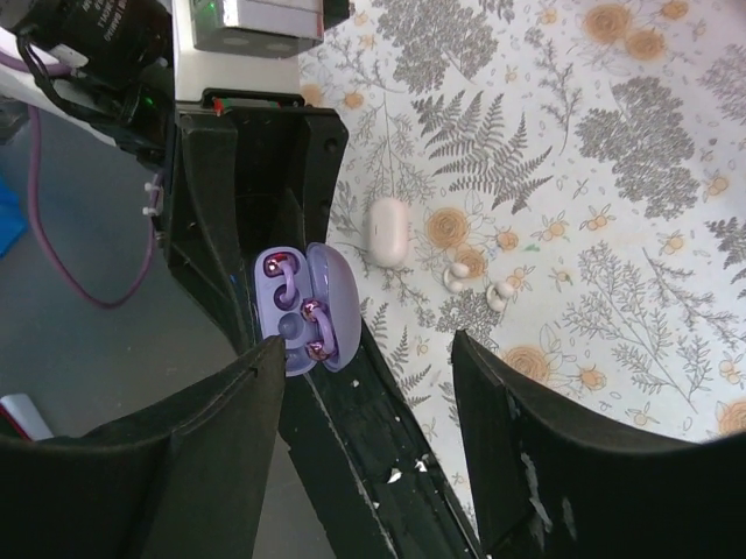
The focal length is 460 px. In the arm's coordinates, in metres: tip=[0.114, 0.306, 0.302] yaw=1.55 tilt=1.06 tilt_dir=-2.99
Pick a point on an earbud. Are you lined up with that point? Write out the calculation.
Earbud: pixel (459, 270)
Spot straight below the gripper: (463, 355)
Offset right in the picture ≈ -0.001 m
Offset up in the picture ≈ 0.076 m
Picture right, in the arm's axes = (cos(yaw), sin(yaw)) = (cos(1.55), sin(1.55)) = (0.021, 1.000)
Picture up, in the arm's axes = (-sin(yaw), cos(yaw)) = (-1.000, 0.021)
Move = offset right × picture right + offset up × picture up = -0.001 × (0.021, 1.000) + 0.076 × (-1.000, 0.021) = (-0.076, 0.001) m
Target = tip + move = (0.114, 0.306) + (-0.076, 0.001) = (0.038, 0.307) m
Distance to move = √((-0.076)² + 0.001²) = 0.076 m
Lined up (within 0.02 m)? 0.076 ≥ 0.02, so no
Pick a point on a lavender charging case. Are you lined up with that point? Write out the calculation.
Lavender charging case: pixel (324, 278)
Spot straight below the gripper: (463, 355)
Offset right in the picture ≈ -0.039 m
Offset up in the picture ≈ 0.031 m
Picture right, in the arm's axes = (cos(yaw), sin(yaw)) = (cos(1.55), sin(1.55)) = (0.021, 1.000)
Picture up, in the arm's axes = (-sin(yaw), cos(yaw)) = (-1.000, 0.021)
Move = offset right × picture right + offset up × picture up = -0.039 × (0.021, 1.000) + 0.031 × (-1.000, 0.021) = (-0.032, -0.038) m
Target = tip + move = (0.114, 0.306) + (-0.032, -0.038) = (0.082, 0.268) m
Distance to move = √((-0.032)² + (-0.038)²) = 0.050 m
Lined up (within 0.02 m)? 0.050 ≥ 0.02, so no
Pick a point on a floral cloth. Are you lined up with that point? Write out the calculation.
Floral cloth: pixel (557, 140)
Spot straight below the gripper: (463, 355)
Offset right in the picture ≈ 0.091 m
Offset up in the picture ≈ 0.195 m
Picture right, in the arm's axes = (cos(yaw), sin(yaw)) = (cos(1.55), sin(1.55)) = (0.021, 1.000)
Picture up, in the arm's axes = (-sin(yaw), cos(yaw)) = (-1.000, 0.021)
Move = offset right × picture right + offset up × picture up = 0.091 × (0.021, 1.000) + 0.195 × (-1.000, 0.021) = (-0.193, 0.095) m
Target = tip + move = (0.114, 0.306) + (-0.193, 0.095) = (-0.079, 0.401) m
Distance to move = √((-0.193)² + 0.095²) = 0.215 m
Lined up (within 0.02 m)? 0.215 ≥ 0.02, so no
